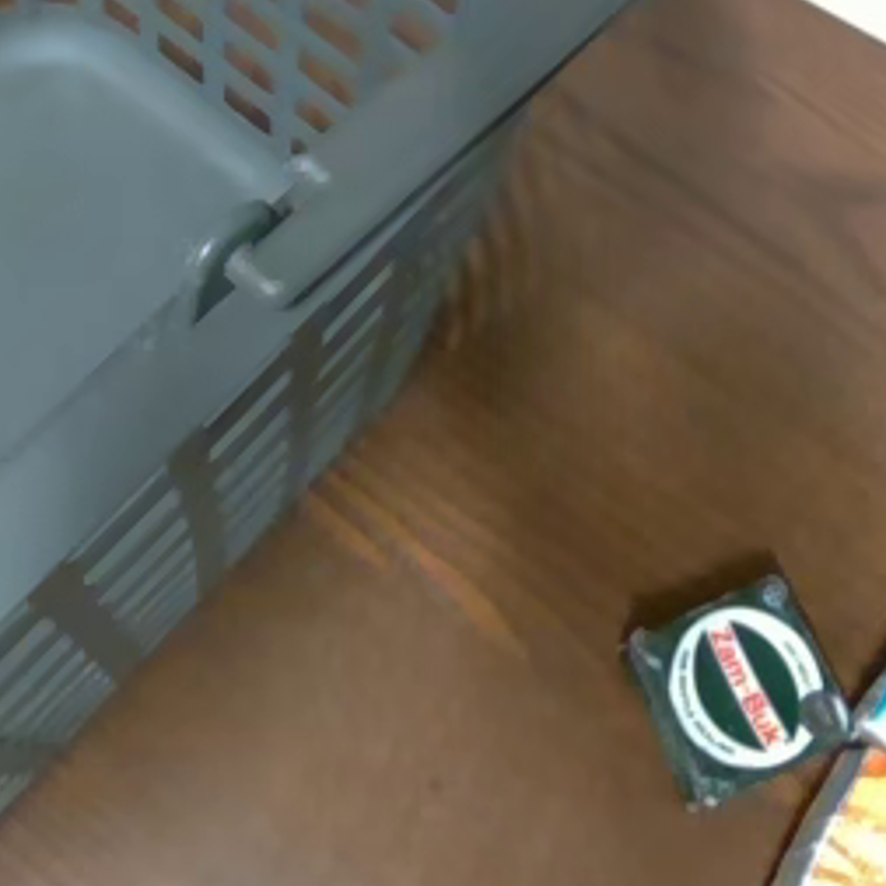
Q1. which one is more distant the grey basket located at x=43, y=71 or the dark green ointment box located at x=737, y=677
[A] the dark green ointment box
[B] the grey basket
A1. B

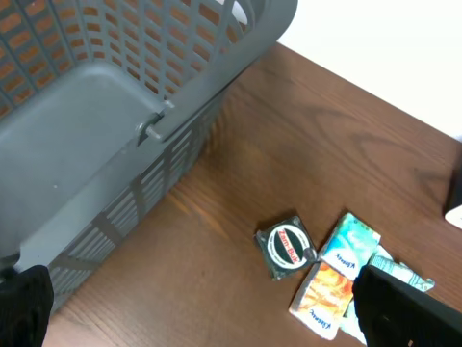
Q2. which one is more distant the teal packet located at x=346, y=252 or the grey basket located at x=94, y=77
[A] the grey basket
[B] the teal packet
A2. A

